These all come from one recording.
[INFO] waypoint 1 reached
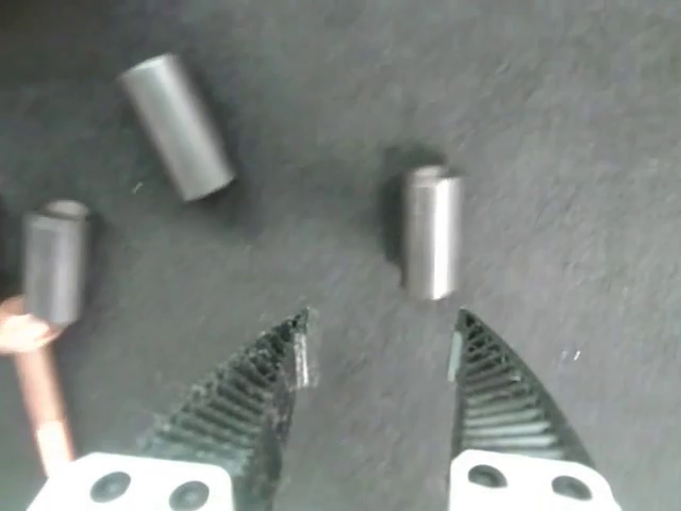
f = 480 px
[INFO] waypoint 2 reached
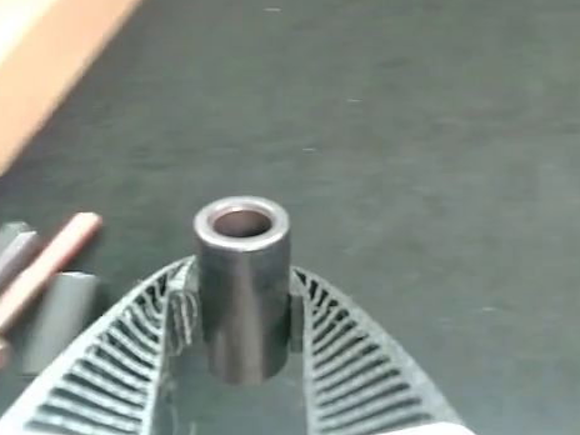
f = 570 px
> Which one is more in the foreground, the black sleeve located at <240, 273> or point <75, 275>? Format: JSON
{"answer": "black sleeve located at <240, 273>"}
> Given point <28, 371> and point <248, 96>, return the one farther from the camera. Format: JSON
{"answer": "point <248, 96>"}
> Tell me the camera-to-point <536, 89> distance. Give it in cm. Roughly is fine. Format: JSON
{"answer_cm": 23}
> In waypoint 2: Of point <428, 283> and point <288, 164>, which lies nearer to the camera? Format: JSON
{"answer": "point <428, 283>"}
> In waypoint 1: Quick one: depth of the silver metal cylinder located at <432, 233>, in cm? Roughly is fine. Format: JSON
{"answer_cm": 14}
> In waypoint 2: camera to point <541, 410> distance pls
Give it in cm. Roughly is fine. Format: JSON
{"answer_cm": 18}
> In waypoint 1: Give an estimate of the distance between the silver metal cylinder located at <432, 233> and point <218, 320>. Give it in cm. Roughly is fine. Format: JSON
{"answer_cm": 8}
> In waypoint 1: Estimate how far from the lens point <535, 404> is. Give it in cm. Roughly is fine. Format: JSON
{"answer_cm": 9}
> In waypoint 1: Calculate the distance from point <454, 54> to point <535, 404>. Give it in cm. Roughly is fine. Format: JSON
{"answer_cm": 9}
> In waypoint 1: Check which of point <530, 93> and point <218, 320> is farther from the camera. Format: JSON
{"answer": "point <218, 320>"}
